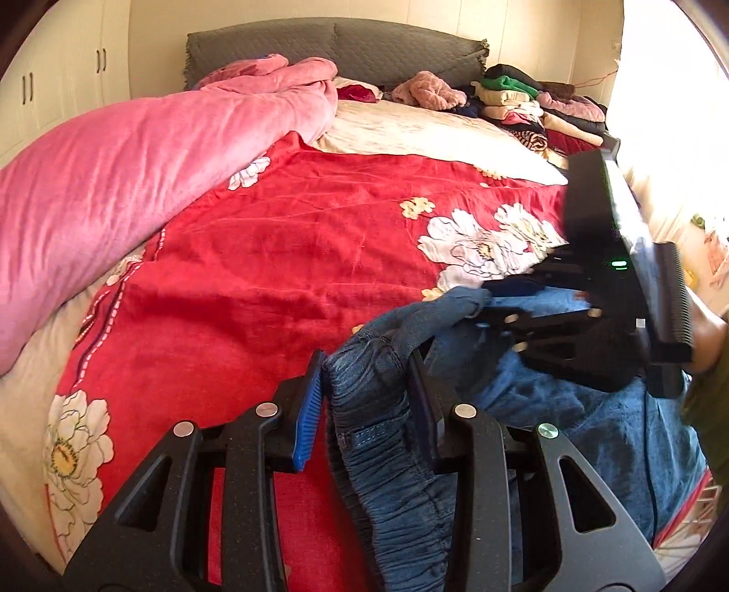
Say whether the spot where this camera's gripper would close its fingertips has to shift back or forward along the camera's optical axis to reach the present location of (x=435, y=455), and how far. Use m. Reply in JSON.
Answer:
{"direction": "back", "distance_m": 0.063}

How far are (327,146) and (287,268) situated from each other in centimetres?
47.5

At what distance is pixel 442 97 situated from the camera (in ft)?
4.329

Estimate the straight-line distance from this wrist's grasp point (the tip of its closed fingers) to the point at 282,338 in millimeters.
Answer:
95

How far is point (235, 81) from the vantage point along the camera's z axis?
28.79 inches

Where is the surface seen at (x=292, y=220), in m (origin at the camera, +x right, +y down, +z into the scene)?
(-0.070, -0.068, 0.262)

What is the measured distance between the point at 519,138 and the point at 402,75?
86.1cm

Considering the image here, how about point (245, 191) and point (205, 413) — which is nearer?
point (205, 413)

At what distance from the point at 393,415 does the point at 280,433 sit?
2.92 inches

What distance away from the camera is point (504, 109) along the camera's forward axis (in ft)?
4.118

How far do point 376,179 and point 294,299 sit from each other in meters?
0.260

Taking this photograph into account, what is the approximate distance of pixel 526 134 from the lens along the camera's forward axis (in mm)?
1242

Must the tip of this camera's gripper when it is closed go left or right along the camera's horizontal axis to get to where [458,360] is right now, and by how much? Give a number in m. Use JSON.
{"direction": "right", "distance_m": 0.062}

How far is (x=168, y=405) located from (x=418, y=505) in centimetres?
17.0

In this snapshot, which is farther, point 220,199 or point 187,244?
point 220,199

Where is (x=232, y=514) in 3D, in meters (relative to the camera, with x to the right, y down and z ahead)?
(-0.027, 0.046, 0.039)

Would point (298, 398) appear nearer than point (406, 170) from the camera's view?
Yes

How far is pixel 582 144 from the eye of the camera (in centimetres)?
120.2

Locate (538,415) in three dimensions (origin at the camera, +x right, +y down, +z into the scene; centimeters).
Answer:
(12.3, 8.8, 15.5)

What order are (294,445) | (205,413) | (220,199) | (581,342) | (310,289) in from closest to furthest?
(294,445), (581,342), (205,413), (310,289), (220,199)

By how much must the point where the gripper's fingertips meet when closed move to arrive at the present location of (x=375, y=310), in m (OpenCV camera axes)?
(0.010, -0.018, 0.095)

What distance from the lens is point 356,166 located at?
43.8 cm

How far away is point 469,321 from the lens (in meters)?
0.190

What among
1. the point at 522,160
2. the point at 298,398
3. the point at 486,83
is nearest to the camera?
the point at 298,398

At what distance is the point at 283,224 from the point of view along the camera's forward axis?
257 mm

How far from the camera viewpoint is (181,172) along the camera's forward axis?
28.6 cm

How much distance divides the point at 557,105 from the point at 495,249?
178.8 cm
